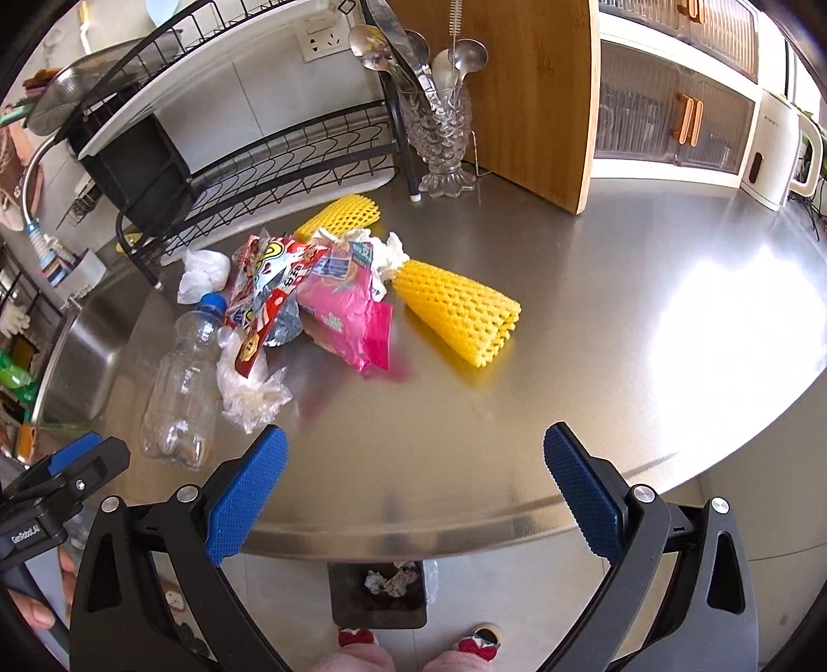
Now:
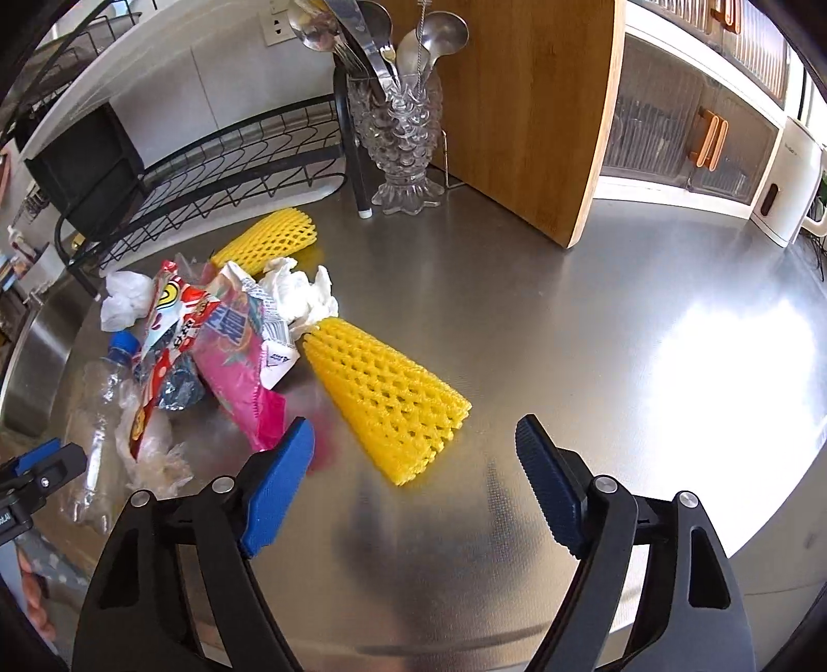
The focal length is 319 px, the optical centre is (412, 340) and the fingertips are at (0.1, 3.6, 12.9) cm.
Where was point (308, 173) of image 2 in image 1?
[365, 168]
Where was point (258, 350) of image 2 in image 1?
[366, 276]
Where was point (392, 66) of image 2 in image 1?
[430, 81]
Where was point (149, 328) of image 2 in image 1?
[257, 276]
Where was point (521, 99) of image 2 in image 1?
[530, 102]
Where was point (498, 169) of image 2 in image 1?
[515, 157]
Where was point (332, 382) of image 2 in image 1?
[418, 302]
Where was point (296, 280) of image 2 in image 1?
[375, 241]
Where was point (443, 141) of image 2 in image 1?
[473, 139]
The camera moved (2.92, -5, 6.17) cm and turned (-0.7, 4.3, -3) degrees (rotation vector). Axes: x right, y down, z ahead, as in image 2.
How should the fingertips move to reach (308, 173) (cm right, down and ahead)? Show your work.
In image 1: (365, 168)
Lens distortion: too large to triangulate
Depth by eye ~ 26.2 cm
Right of the camera ~ -9.9 cm
Down from the camera ~ -15.8 cm
Offset = (right, down, depth) - fingertips = (-9.9, -15.8, 26.2) - (0.1, 3.6, 12.9) = (-10.0, -19.4, 13.3) cm
Between the fingers? no
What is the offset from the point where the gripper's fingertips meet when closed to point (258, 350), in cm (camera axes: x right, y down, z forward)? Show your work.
In image 1: (366, 276)
Lens distortion: too large to triangulate
Depth by eye ~ 13.6 cm
Right of the camera ~ -7.2 cm
Down from the camera ~ 0.5 cm
Offset = (right, down, depth) - fingertips = (-7.2, 0.5, 13.6) - (0.1, 3.6, 12.9) = (-7.3, -3.1, 0.7) cm
Between the fingers? no
